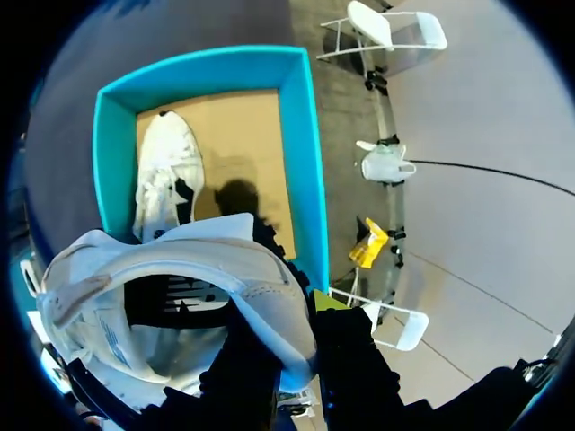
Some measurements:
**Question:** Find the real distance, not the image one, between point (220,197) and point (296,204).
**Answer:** My estimate is 13.9 centimeters.

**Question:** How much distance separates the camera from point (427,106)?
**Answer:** The depth is 86.6 centimeters.

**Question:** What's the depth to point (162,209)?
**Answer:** 20.2 centimeters or so.

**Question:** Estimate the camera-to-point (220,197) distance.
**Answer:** Estimated at 31.9 centimeters.

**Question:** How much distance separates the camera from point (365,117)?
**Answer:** Its depth is about 123.0 centimeters.

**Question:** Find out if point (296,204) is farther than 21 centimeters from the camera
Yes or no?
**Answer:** Yes

